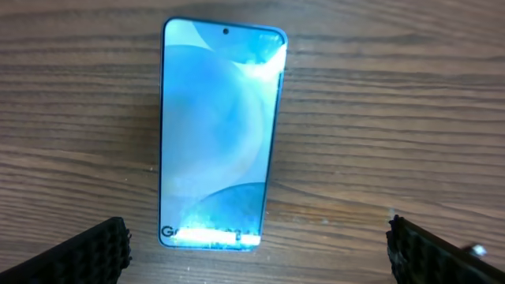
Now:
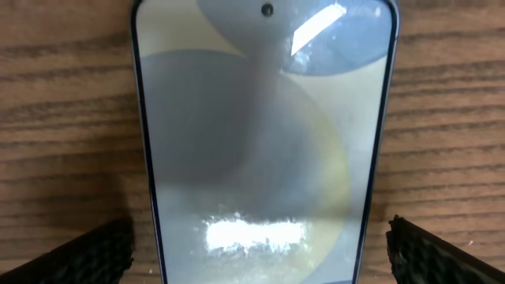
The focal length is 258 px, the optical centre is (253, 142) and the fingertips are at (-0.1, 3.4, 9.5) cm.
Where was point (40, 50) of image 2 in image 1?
[114, 38]
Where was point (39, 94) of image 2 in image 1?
[110, 59]
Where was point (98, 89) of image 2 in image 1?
[139, 60]
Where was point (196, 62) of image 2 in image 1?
[191, 51]
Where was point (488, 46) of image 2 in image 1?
[337, 61]
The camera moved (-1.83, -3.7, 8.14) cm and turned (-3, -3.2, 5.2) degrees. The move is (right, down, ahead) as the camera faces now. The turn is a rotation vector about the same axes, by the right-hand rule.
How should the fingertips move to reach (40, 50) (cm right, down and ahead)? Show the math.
Match in image 1: (114, 38)
Lens distortion: small
With the camera's turn undone = (114, 38) rotated by (3, 3.2, -5.2) degrees = (120, 38)
Shift in x = 120 - 40 = 80 px
Pixels from centre = 120 - 253 = -133 px
Depth = (focal length * move right - pixels from centre * move ahead) / shift = (258 * (-1.83) - (-133) * 8.14) / 80 = (-472.14 - (-1082.62)) / 80 = 610.48 / 80 = 7.6 cm
Right of the camera = (x - centre x) * depth / focal length = (40 - 253) * 7.6 / 258 = -6.3 cm
Down from the camera = (y - centre y) * depth / focal length = (50 - 142) * 7.6 / 258 = -2.7 cm
From the fingertips = (right, down, depth) - fingertips = (-6.3, -2.7, 7.6) - (-0.1, 3.4, 9.5) = (-6.2, -6.1, -1.9) cm
Between the fingers? no
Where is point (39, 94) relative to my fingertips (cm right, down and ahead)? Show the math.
Match in image 1: (110, 59)
Lens distortion: small
With the camera's turn undone = (110, 59) rotated by (3, 3.2, -5.2) degrees = (119, 59)
Shift in x = 119 - 39 = 80 px
Pixels from centre = 119 - 253 = -134 px
Depth = (focal length * move right - pixels from centre * move ahead) / shift = (258 * (-1.83) - (-134) * 8.14) / 80 = (-472.14 - (-1090.76)) / 80 = 618.62 / 80 = 7.7 cm
Right of the camera = (x - centre x) * depth / focal length = (39 - 253) * 7.7 / 258 = -6.4 cm
Down from the camera = (y - centre y) * depth / focal length = (94 - 142) * 7.7 / 258 = -1.4 cm
From the fingertips = (right, down, depth) - fingertips = (-6.4, -1.4, 7.7) - (-0.1, 3.4, 9.5) = (-6.3, -4.8, -1.8) cm
Between the fingers? no
